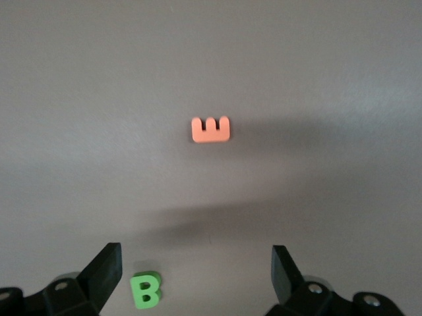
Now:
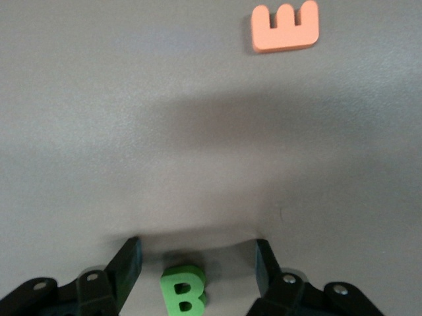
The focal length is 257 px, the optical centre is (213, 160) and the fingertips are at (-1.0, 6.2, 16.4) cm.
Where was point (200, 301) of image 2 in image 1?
[156, 294]
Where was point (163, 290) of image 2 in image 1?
[132, 286]
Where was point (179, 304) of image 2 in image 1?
[142, 296]
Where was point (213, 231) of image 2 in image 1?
[167, 248]
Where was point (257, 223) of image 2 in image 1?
[195, 244]
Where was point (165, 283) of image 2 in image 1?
[134, 282]
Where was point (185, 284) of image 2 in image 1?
[147, 283]
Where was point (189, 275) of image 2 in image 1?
[150, 277]
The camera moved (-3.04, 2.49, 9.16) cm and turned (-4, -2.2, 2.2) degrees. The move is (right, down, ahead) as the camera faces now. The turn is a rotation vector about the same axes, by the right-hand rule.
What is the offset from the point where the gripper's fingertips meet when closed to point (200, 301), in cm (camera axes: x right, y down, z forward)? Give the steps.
In image 1: (156, 294)
Lens distortion: small
Without the rotation = (156, 294) rotated by (4, 2.2, -2.2) degrees = (173, 273)
Shift in y = 273 - 301 = -28 px
Pixels from centre = 273 - 160 = 113 px
Depth = (focal length * move down - pixels from centre * move ahead) / shift = (257 * 2.49 - 113 * 9.16) / (-28) = (639.93 - 1035.08) / (-28) = -395.15 / (-28) = 14.1 cm
Right of the camera = (x - centre x) * depth / focal length = (200 - 213) * 14.1 / 257 = -0.7 cm
Down from the camera = (y - centre y) * depth / focal length = (301 - 160) * 14.1 / 257 = 7.7 cm
Offset = (right, down, depth) - fingertips = (-0.7, 7.7, 14.1) - (-1.0, 6.2, 16.4) = (0.3, 1.5, -2.3) cm
Between the fingers? maybe
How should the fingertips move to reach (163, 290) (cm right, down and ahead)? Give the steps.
In image 1: (132, 286)
Lens distortion: small
Without the rotation = (132, 286) rotated by (4, 2.2, -2.2) degrees = (149, 266)
Shift in y = 266 - 290 = -24 px
Pixels from centre = 266 - 160 = 106 px
Depth = (focal length * move down - pixels from centre * move ahead) / shift = (257 * 2.49 - 106 * 9.16) / (-24) = (639.93 - 970.96) / (-24) = -331.03 / (-24) = 13.8 cm
Right of the camera = (x - centre x) * depth / focal length = (163 - 213) * 13.8 / 257 = -2.7 cm
Down from the camera = (y - centre y) * depth / focal length = (290 - 160) * 13.8 / 257 = 7.0 cm
Offset = (right, down, depth) - fingertips = (-2.7, 7.0, 13.8) - (-1.0, 6.2, 16.4) = (-1.7, 0.8, -2.6) cm
Between the fingers? maybe
